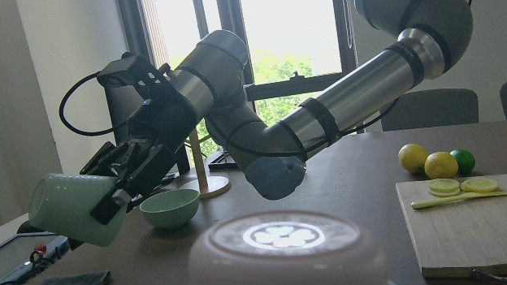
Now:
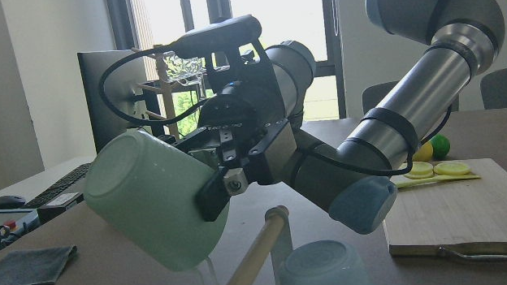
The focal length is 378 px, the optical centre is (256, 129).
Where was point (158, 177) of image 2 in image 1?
moved
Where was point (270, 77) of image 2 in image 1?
moved
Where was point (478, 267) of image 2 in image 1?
out of view
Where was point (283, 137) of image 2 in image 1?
moved
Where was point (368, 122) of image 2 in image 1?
moved
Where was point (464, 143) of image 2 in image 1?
[488, 157]
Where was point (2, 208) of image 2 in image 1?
[31, 231]
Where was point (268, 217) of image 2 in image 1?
moved
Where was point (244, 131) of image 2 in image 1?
moved
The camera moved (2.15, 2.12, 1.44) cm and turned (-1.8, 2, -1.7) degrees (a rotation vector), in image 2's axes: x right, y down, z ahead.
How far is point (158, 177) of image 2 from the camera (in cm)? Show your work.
Match in image 1: it moved, so can't triangulate
Estimated depth ≈ 23.0 cm
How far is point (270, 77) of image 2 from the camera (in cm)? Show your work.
Match in image 1: it moved, so can't triangulate
Estimated depth ≈ 34.7 cm
